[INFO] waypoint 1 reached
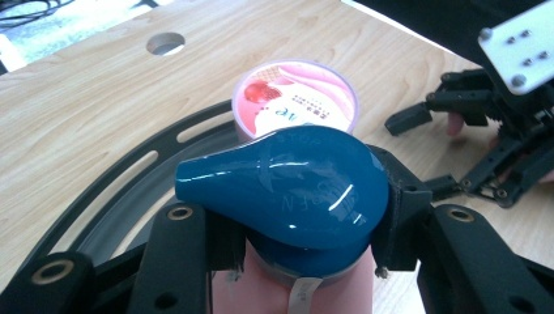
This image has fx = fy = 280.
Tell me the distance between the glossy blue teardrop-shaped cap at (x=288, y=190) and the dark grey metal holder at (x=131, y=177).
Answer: 22 cm.
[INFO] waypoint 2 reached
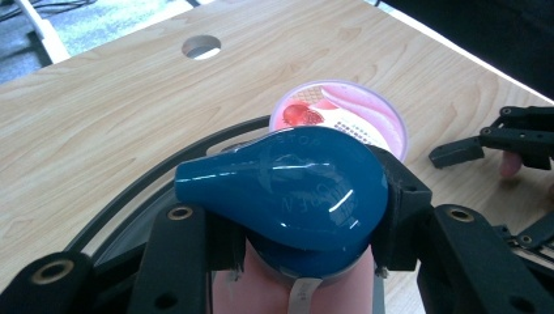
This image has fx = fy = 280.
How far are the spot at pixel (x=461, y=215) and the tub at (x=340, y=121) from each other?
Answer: 14 cm.
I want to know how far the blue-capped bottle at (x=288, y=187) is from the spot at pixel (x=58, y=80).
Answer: 37 cm.
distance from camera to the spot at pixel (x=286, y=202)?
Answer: 7 cm.
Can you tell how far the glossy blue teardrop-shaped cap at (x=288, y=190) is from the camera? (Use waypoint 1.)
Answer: 7 cm.
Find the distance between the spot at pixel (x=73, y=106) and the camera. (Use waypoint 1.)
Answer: 31 cm.
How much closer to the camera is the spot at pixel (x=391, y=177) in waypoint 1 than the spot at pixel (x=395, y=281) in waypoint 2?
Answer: 13 cm.
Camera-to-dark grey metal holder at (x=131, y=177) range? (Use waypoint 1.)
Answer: 25 cm.
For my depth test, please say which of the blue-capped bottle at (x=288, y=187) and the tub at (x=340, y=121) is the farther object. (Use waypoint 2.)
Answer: The tub.
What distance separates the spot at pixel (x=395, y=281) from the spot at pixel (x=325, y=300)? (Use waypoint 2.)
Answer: 15 cm.
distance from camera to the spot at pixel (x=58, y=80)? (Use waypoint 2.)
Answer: 33 cm.
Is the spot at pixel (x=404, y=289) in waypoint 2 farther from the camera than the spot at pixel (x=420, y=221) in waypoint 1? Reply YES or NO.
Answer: YES.
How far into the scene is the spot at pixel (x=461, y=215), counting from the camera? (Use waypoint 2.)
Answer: 7 cm.
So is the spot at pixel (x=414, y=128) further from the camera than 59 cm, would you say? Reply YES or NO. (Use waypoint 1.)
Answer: NO.
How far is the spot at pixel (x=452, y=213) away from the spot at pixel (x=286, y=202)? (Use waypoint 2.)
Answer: 4 cm.
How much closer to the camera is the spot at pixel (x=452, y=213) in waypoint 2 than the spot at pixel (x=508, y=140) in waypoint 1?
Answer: 13 cm.
